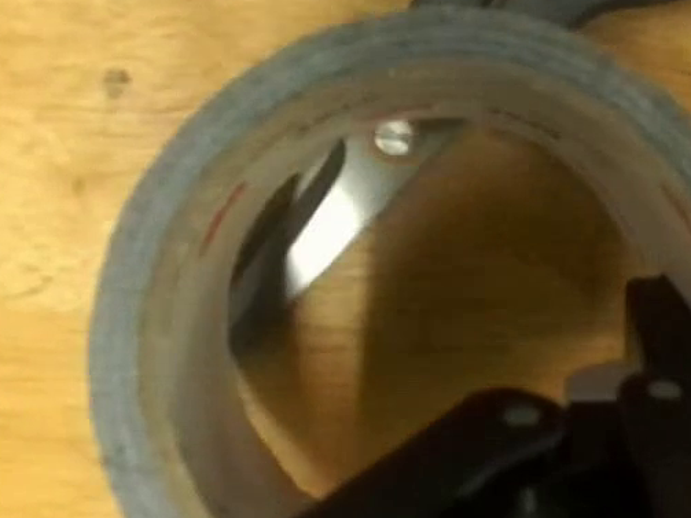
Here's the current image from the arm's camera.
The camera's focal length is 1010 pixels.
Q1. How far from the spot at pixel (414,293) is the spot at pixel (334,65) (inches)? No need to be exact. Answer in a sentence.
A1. As the crow flies, the spot at pixel (334,65) to the spot at pixel (414,293) is 3 in.

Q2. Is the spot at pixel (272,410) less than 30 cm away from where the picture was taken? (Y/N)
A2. Y

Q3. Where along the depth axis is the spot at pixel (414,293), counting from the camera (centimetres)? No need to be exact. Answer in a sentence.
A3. The depth of the spot at pixel (414,293) is 20 cm.

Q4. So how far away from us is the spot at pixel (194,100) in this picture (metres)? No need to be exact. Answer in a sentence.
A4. The spot at pixel (194,100) sits 0.20 m from the camera.

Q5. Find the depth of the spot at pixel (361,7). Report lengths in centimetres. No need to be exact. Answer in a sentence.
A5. The distance from the camera to the spot at pixel (361,7) is 20 cm.

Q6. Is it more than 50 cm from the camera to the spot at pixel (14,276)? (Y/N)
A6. N

